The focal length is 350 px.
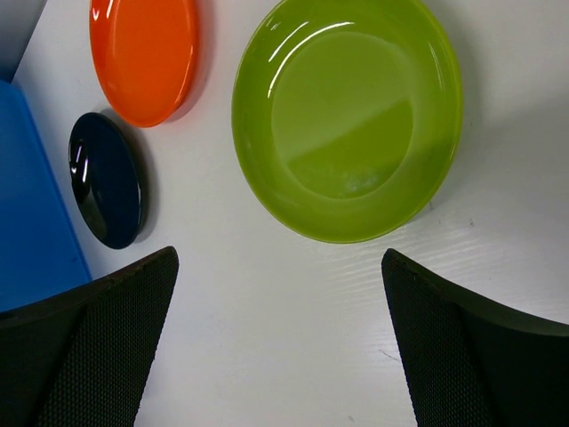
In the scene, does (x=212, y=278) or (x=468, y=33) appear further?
(x=212, y=278)

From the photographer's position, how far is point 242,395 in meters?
0.338

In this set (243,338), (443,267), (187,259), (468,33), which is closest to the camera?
(468,33)

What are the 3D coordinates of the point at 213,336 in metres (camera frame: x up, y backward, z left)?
(-0.125, -0.345, 0.078)

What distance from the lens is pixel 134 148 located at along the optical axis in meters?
0.357

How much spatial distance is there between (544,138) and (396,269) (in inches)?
4.00

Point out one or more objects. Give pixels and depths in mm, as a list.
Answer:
- lime green plate [347,116]: 209 mm
- blue bin [27,205]: 443 mm
- orange plate [144,53]: 307 mm
- black plate [107,178]: 388 mm

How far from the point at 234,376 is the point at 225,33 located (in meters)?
0.305

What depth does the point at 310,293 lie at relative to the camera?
261mm

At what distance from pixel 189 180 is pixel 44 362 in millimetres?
257

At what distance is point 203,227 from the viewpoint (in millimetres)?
319

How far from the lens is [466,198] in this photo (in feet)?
0.607

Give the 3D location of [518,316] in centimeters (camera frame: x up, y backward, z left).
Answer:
(-2.4, -7.9, -5.2)

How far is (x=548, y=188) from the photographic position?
0.534 feet

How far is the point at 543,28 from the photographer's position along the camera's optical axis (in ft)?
0.498

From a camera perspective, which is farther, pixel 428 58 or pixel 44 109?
pixel 44 109

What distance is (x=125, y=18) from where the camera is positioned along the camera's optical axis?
1.020ft

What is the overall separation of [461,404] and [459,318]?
1.9 centimetres
